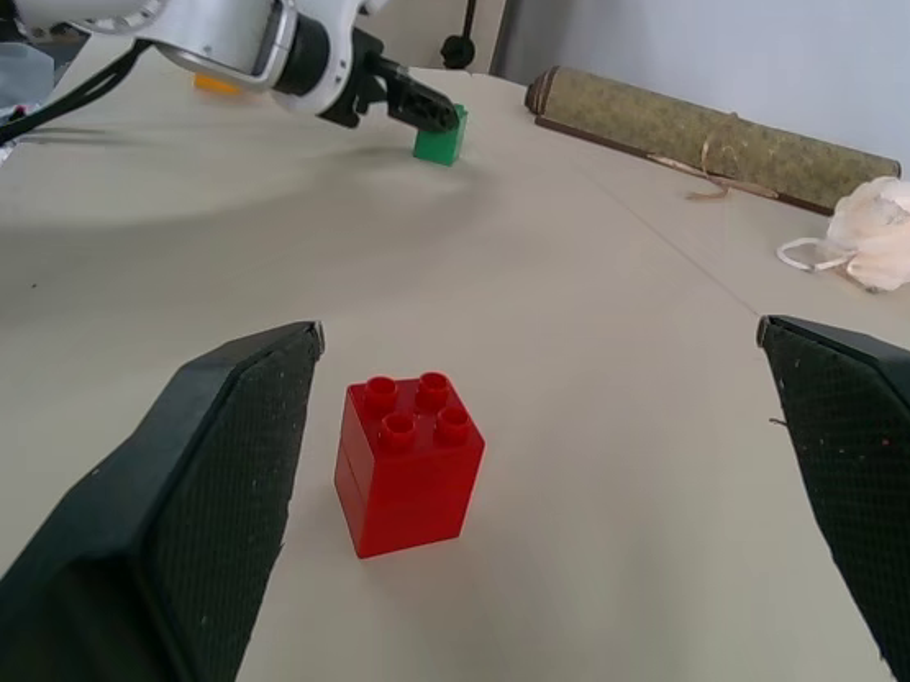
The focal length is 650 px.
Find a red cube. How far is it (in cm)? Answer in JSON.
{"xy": [405, 463], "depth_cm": 16.6}
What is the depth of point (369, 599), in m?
0.167
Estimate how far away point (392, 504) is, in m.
0.171
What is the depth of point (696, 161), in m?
0.672
